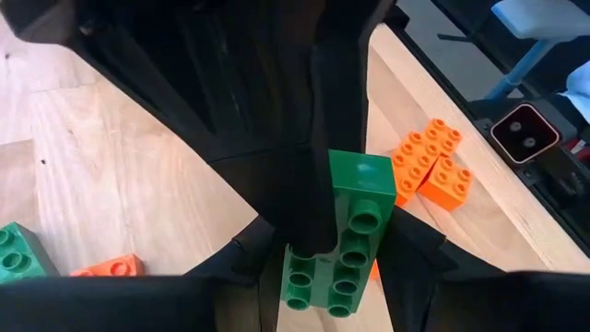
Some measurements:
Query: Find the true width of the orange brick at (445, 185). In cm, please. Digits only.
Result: 3.2
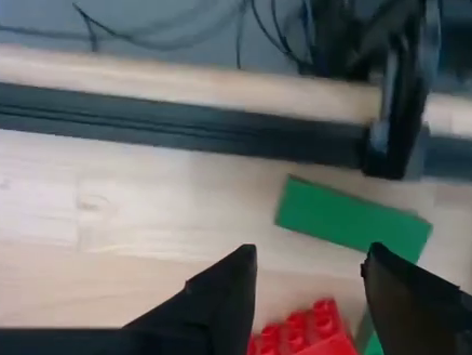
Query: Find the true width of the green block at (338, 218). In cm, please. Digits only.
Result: 2.3
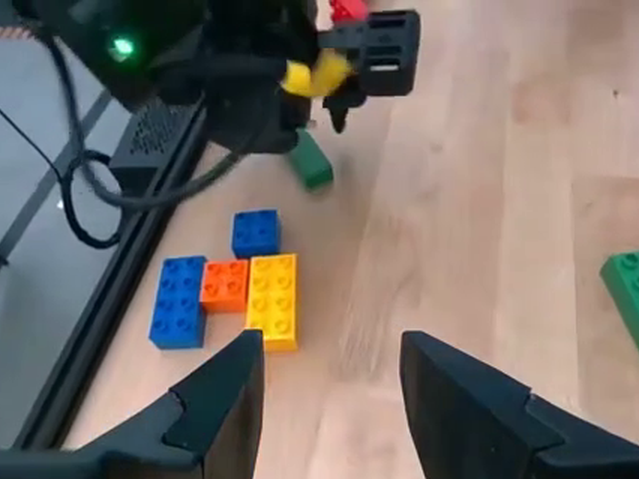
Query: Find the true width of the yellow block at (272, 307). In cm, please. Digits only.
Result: 3.1
